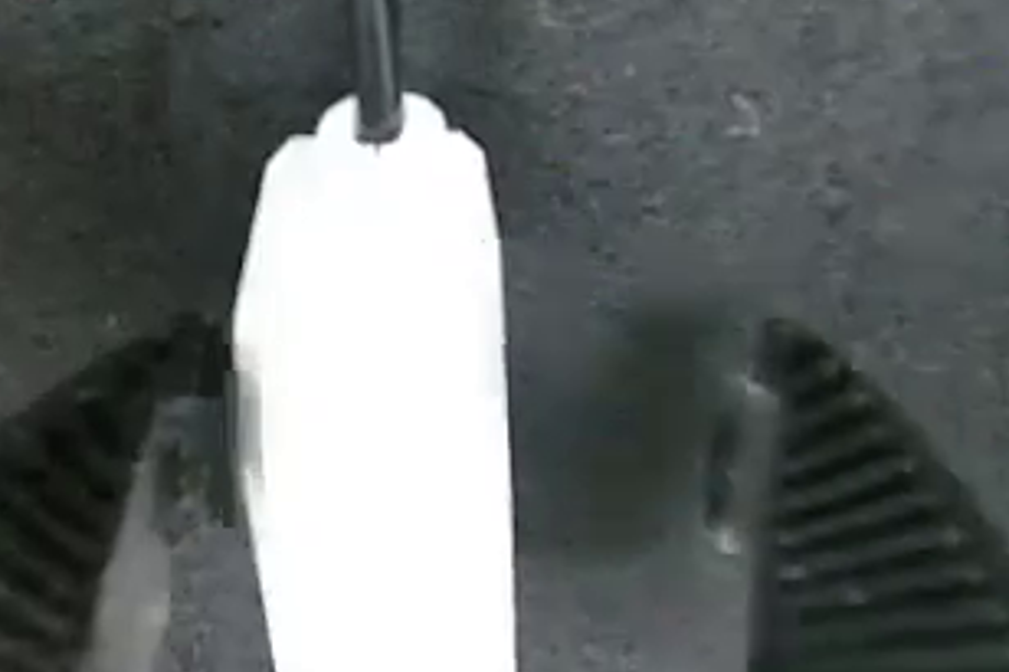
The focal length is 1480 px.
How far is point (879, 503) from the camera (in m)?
0.105
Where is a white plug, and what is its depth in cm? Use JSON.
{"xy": [375, 414], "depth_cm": 12.1}
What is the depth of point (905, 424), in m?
0.113
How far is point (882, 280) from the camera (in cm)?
13.8
